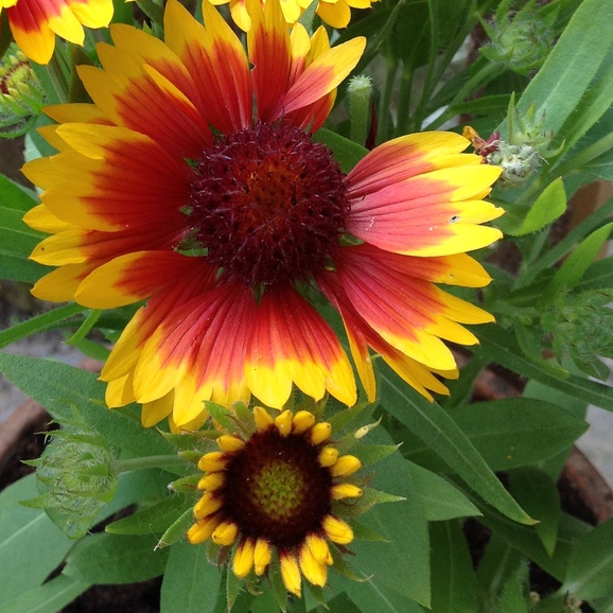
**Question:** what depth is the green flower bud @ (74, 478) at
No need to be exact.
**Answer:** 0.22 meters

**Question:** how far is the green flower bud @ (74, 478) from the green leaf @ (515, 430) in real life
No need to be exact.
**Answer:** 0.10 meters

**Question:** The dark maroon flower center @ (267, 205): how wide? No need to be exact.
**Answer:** 0.03 meters

